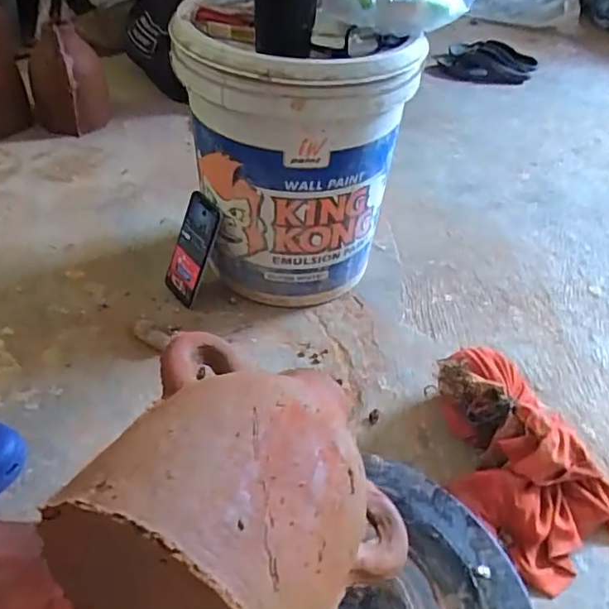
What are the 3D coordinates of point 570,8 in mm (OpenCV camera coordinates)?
(866, -963, 1836)

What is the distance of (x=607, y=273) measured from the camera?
0.96 metres

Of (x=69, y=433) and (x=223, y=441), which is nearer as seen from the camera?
(x=223, y=441)

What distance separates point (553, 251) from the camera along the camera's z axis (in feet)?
3.26

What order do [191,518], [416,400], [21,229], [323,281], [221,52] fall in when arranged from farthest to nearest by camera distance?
[21,229] > [323,281] > [416,400] > [221,52] > [191,518]

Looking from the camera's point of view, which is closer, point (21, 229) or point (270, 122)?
point (270, 122)

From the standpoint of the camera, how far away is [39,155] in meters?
1.12

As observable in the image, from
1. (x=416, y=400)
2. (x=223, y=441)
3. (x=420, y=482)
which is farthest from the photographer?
(x=416, y=400)

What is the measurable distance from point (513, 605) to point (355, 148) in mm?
506

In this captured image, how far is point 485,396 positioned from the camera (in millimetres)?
689

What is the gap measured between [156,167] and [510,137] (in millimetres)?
791

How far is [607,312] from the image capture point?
900 millimetres

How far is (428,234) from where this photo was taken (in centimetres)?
103.7

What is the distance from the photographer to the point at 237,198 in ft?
2.46

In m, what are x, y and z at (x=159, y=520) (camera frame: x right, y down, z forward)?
(-0.065, 0.097, 0.253)

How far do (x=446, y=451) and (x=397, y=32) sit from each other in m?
0.51

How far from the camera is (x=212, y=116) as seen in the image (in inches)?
27.18

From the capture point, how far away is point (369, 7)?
24.64 inches

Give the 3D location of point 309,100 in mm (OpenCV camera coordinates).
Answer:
(5, -227, 629)

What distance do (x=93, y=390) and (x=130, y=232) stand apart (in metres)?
0.36

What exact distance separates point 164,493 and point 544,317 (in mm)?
748

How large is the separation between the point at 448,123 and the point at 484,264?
0.50m

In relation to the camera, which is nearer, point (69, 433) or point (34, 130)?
point (69, 433)
